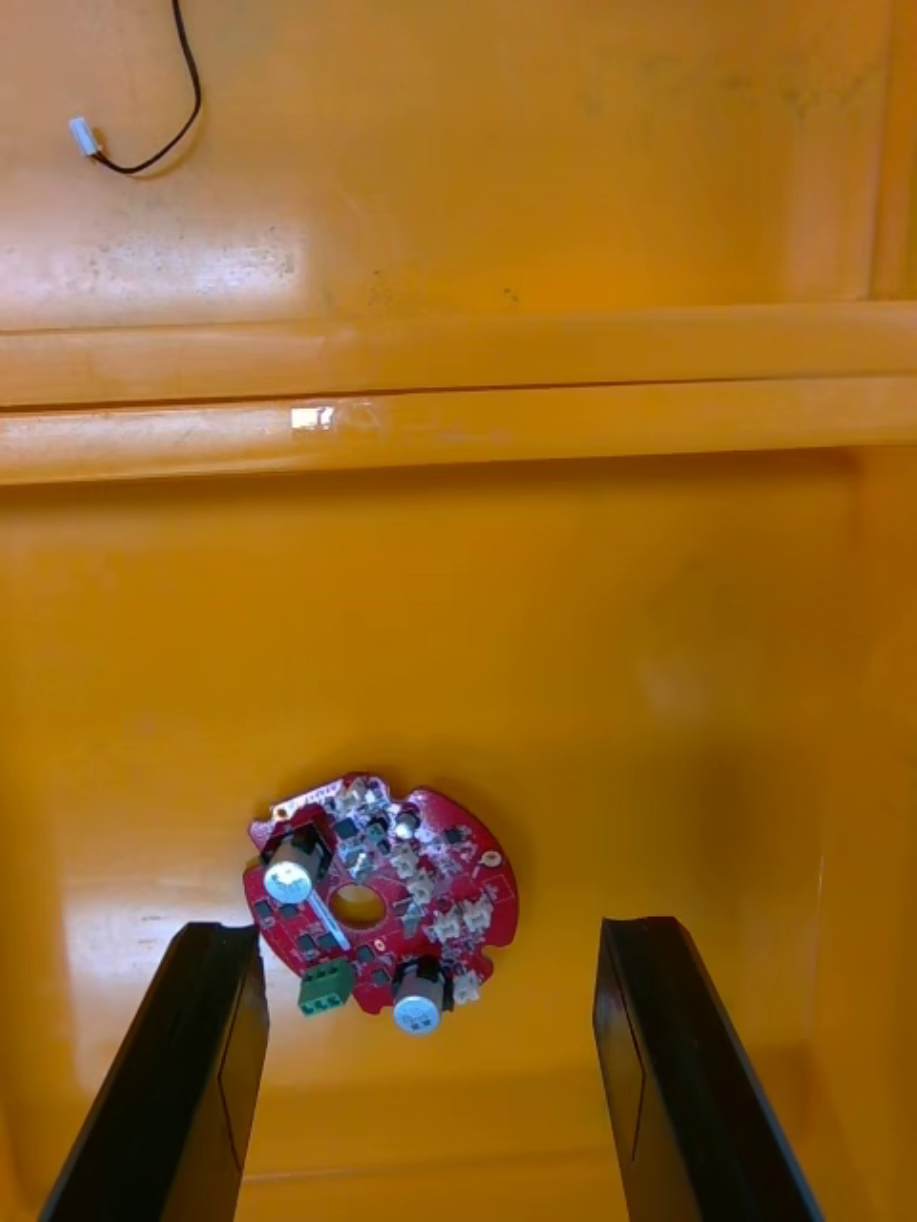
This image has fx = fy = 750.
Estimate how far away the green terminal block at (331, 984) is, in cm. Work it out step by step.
Physical size ≈ 1.8 cm
Edge pixels: (301, 995), (354, 977)
Size in pixels = √((354 − 301)² + (995 − 977)²) = 56 px
Distance = focal length × physical size ÷ size in pixels = 750 × 1.8 ÷ 56 = 24.1 cm
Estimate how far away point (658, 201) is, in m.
0.21
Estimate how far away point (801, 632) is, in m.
0.24
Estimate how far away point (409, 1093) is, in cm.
27.8
